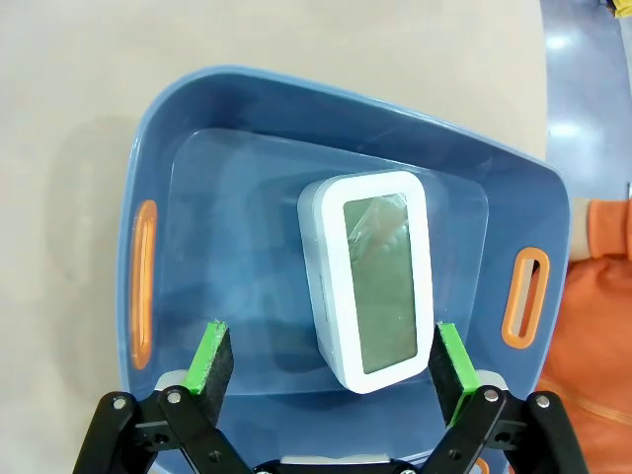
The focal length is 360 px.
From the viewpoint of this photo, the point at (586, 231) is 40cm away.
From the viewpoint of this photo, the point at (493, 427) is 8cm away.
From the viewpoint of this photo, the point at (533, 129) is 32cm away.
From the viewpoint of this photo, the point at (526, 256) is 25cm away.
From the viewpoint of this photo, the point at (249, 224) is 23cm away.
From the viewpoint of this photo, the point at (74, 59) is 18cm away.
